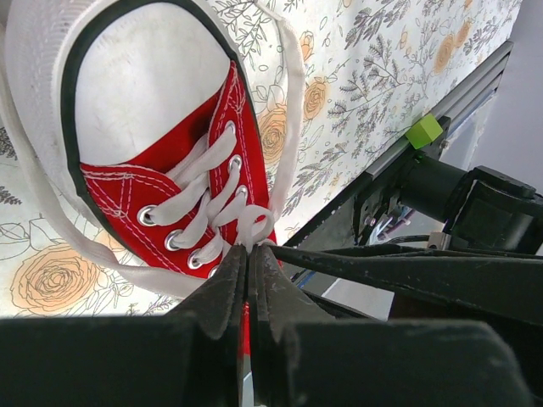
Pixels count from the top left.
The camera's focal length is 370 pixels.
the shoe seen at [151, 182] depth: 4.9 inches
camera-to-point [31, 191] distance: 5.4 inches
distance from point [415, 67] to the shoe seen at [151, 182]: 12.4 inches
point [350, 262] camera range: 5.7 inches
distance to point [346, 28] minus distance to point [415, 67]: -4.2 inches
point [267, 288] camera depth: 3.7 inches
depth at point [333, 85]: 10.4 inches
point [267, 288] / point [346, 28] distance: 8.4 inches
